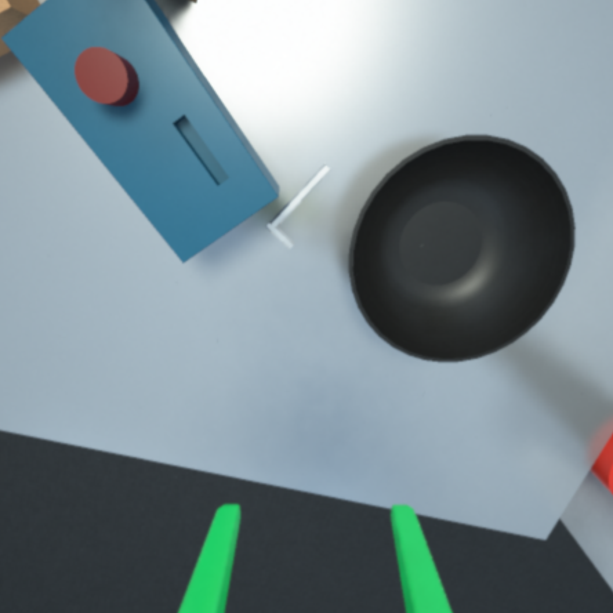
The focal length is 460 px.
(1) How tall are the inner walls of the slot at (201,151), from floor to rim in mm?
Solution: Approximately 11 millimeters
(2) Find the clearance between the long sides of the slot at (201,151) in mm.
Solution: Approximately 8 millimeters
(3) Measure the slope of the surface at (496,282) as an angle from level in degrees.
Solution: Approximately 43 degrees
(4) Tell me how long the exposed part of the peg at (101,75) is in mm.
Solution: Approximately 20 millimeters
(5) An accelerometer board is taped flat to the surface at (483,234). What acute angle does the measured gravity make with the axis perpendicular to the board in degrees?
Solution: Approximately 6 degrees
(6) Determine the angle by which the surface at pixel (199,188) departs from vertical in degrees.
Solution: Approximately 90 degrees
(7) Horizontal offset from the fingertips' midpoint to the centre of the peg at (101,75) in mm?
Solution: Approximately 146 millimeters
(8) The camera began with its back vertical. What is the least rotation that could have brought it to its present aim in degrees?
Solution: Approximately 70 degrees
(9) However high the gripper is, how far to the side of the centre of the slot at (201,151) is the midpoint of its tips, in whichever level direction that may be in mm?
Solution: Approximately 93 millimeters
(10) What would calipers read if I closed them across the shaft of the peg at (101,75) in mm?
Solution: Approximately 25 millimeters
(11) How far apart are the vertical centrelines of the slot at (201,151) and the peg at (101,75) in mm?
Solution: Approximately 55 millimeters
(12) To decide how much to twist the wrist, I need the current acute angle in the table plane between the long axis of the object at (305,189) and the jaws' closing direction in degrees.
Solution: Approximately 46 degrees
